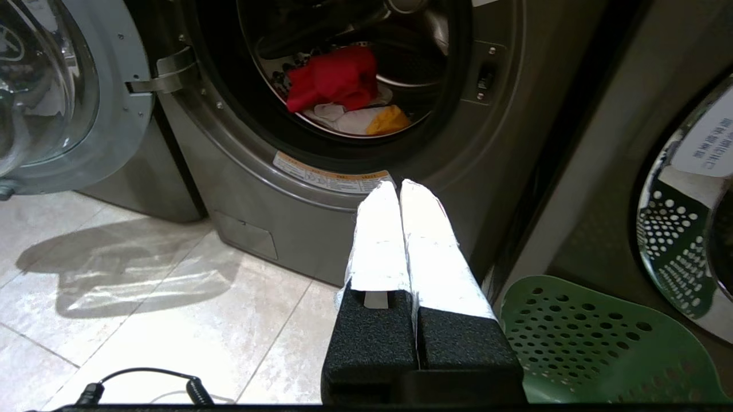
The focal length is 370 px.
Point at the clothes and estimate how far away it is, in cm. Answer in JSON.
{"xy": [337, 80], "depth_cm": 69.4}
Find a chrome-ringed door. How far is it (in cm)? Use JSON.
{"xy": [685, 217], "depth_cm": 42.3}
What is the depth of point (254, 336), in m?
0.812
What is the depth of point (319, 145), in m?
0.709
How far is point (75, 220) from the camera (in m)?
1.021
